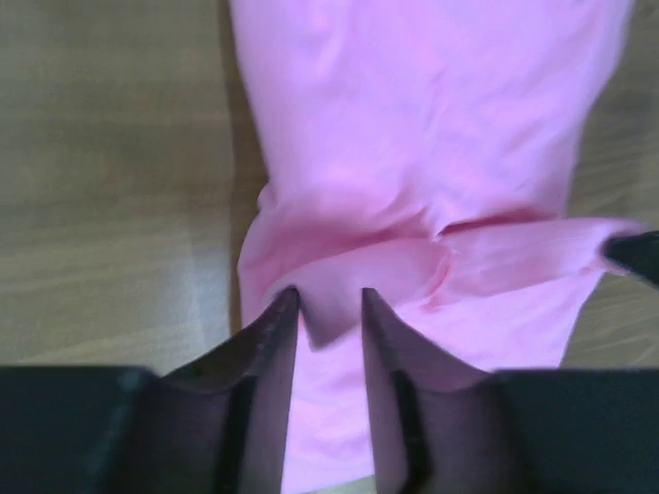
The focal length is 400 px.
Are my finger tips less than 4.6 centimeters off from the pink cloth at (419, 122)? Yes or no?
No.
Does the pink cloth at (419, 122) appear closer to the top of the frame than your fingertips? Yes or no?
Yes.
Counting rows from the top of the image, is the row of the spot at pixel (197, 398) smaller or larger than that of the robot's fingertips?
Larger.
